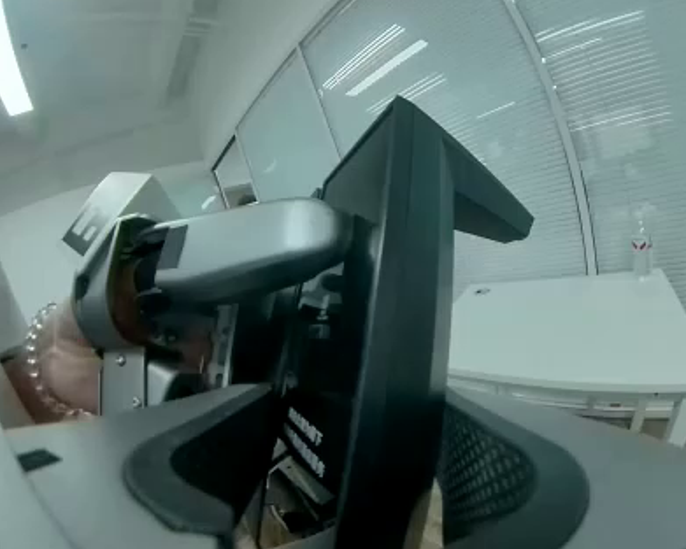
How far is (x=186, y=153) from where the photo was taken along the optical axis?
9.169 ft

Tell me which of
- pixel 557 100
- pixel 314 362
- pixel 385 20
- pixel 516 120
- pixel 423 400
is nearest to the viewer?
pixel 423 400

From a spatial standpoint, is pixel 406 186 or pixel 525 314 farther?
pixel 525 314

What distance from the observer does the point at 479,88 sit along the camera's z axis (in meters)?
0.829

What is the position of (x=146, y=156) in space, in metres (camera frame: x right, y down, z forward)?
(-2.298, -1.334, 2.545)

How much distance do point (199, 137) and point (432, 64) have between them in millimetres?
2957

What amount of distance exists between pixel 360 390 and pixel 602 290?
1068 mm

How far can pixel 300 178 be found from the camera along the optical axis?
1776 millimetres

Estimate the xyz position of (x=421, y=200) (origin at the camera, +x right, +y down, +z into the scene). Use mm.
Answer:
(30, -28, 97)

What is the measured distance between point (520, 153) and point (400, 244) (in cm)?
109.1

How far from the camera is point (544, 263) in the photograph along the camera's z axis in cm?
92.5

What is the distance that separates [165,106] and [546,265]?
4.039m

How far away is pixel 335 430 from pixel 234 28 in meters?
2.794

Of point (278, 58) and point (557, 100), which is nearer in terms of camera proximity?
point (557, 100)

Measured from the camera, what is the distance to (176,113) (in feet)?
8.827

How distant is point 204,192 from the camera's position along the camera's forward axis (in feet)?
9.508

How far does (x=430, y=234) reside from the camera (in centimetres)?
9.7

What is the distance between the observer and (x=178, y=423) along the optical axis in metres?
0.067

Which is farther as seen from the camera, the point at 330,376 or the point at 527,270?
the point at 527,270

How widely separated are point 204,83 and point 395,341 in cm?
336.3

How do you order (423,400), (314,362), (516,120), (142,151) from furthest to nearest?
(142,151), (516,120), (314,362), (423,400)

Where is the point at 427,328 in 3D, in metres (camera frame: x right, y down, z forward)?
(0.030, 0.020, 0.093)

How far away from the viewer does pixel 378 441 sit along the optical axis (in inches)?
3.14
